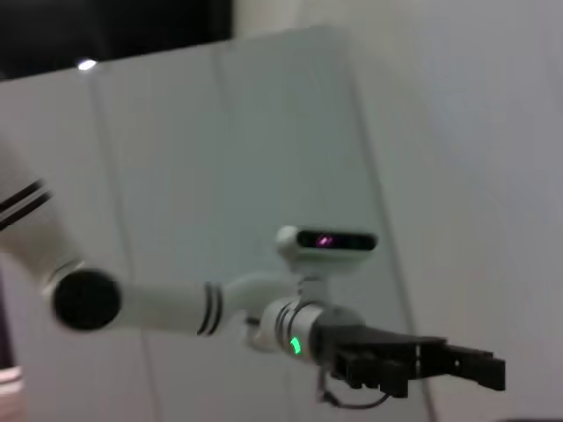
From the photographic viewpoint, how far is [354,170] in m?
1.394

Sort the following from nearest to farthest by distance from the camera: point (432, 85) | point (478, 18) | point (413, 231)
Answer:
point (478, 18) → point (432, 85) → point (413, 231)

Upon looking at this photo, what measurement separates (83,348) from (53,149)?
0.524m

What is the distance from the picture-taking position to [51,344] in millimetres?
1372

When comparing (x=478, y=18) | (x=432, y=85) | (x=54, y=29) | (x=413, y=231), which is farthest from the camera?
(x=54, y=29)

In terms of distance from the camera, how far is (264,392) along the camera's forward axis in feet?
4.493

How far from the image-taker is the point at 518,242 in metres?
0.835

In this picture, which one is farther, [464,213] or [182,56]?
[182,56]

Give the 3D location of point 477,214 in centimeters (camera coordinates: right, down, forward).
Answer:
(33.1, 0.2, 93.6)

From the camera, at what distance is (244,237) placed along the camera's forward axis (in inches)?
54.84

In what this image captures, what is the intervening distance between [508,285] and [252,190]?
70.8 cm

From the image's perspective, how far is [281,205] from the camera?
139.5 cm

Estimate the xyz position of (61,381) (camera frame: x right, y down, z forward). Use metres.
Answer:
(-0.577, 0.430, 1.370)

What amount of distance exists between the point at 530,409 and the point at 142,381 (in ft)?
3.011

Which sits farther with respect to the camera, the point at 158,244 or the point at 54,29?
the point at 54,29

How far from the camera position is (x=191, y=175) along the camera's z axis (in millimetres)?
1408

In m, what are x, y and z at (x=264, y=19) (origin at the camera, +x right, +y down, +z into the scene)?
(-0.095, -0.782, 2.170)

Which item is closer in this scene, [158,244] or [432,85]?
[432,85]

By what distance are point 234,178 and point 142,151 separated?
25.3cm

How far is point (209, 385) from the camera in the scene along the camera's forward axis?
1376 millimetres

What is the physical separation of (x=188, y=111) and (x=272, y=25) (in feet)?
2.693

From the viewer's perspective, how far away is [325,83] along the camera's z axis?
1.412 m

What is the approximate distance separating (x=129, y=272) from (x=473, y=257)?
33.90 inches
